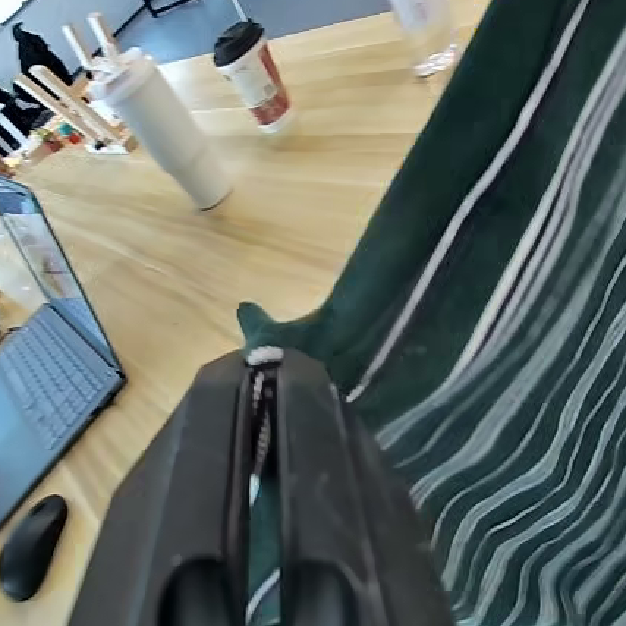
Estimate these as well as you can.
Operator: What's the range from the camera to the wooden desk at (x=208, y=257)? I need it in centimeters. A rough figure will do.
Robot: The camera is 59cm from the wooden desk at (x=208, y=257).
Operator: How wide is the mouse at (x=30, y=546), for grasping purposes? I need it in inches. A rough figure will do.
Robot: Maybe 2in.
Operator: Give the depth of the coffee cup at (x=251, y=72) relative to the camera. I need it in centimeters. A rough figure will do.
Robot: 61cm, roughly.
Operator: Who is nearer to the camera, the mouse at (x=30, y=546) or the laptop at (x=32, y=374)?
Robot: The mouse, it seems.
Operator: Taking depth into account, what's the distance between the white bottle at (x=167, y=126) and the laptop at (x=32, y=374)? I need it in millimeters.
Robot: Best guess: 394mm.
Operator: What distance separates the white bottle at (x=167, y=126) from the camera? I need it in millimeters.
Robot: 573mm or so.
